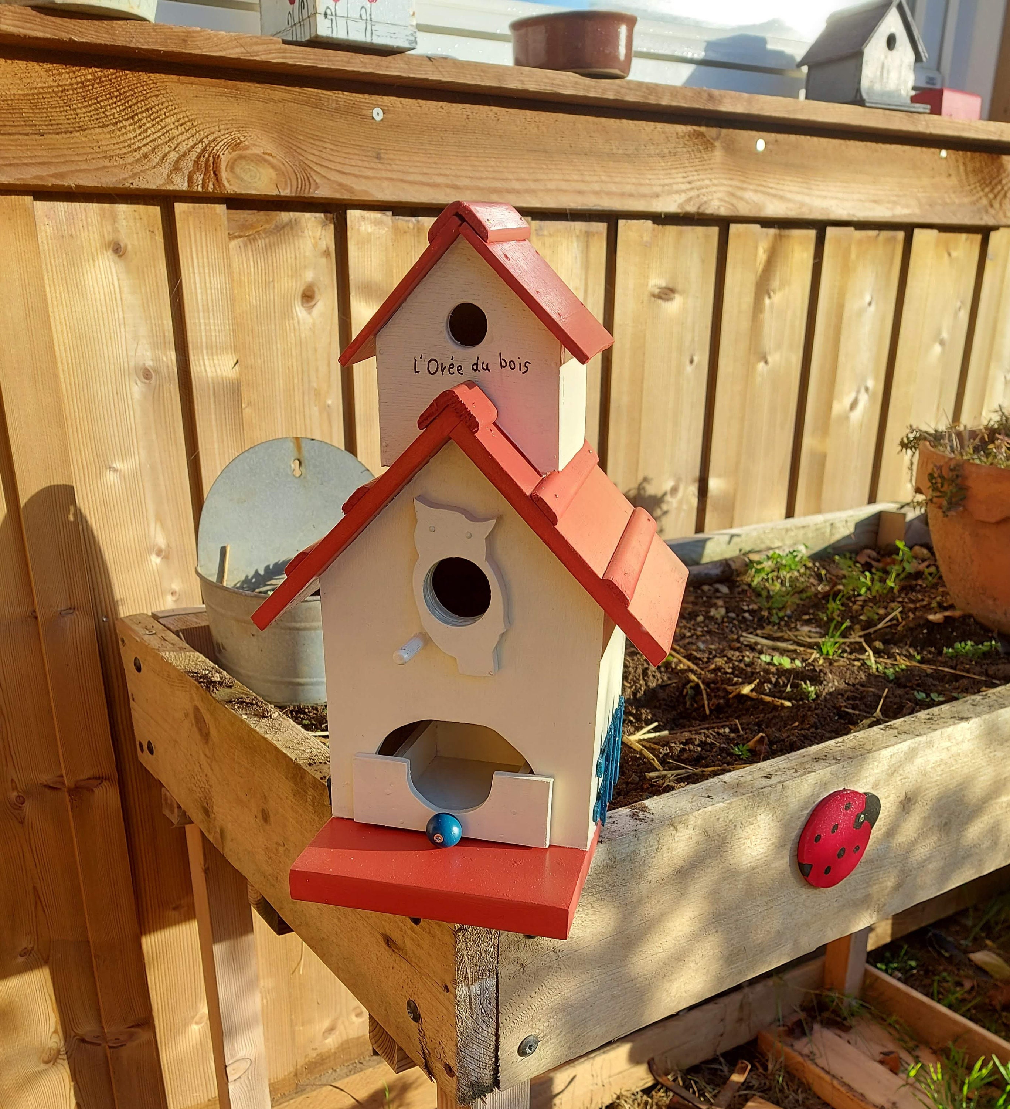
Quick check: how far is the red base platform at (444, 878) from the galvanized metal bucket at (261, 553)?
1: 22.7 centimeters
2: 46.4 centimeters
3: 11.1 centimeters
2
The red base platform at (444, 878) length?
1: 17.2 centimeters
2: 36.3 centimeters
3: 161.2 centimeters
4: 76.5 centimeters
1
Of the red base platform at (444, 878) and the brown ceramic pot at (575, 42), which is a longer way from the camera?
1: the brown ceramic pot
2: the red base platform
1
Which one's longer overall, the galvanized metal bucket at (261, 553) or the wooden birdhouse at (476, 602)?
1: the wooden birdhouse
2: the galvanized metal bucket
1
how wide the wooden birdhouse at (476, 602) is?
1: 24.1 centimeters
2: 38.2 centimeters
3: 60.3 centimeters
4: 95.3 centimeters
1
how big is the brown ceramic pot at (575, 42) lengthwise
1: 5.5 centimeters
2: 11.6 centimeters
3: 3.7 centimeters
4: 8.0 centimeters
2
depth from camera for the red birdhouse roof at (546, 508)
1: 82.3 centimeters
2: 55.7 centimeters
1
